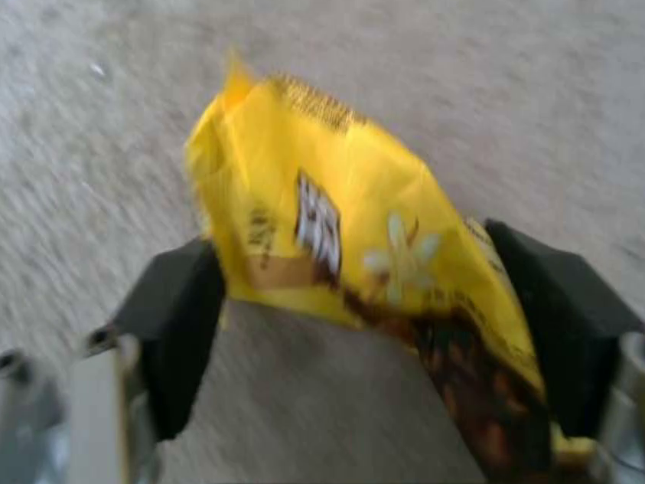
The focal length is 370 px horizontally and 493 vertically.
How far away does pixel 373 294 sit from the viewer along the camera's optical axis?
115mm

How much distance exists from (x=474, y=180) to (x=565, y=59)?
51 millimetres

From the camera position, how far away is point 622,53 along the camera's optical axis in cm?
14.1

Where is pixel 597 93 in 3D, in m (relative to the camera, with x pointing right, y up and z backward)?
(0.107, 0.043, -0.140)

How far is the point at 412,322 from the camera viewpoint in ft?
0.387

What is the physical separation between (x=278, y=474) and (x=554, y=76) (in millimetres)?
149

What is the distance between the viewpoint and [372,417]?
128mm

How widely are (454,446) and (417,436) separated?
0.014 m

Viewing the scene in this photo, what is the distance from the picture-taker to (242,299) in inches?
4.81

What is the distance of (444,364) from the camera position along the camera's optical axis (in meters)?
0.115

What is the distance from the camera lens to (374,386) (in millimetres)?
129

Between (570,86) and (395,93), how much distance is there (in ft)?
0.222

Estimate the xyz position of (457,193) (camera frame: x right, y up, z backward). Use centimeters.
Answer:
(5.0, 1.4, -13.7)

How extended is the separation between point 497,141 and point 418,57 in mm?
39

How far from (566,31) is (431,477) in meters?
0.135

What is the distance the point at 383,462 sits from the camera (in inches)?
5.03

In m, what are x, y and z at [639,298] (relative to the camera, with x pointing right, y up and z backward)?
(0.123, -0.016, -0.140)

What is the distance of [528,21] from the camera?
0.139 m
